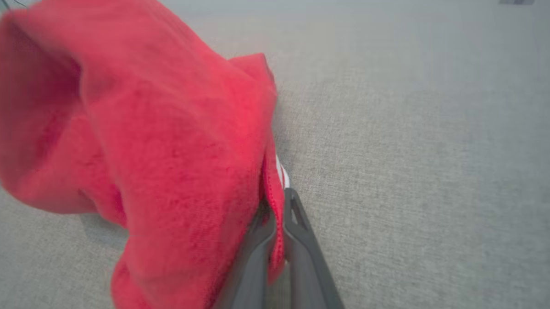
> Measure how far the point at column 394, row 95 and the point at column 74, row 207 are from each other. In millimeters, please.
Approximately 194 millimeters.
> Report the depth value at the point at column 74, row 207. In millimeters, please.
Maybe 98 millimeters.
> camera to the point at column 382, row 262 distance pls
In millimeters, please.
It's roughly 94 millimeters from the lens.
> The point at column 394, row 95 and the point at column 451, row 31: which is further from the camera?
It would be the point at column 451, row 31.
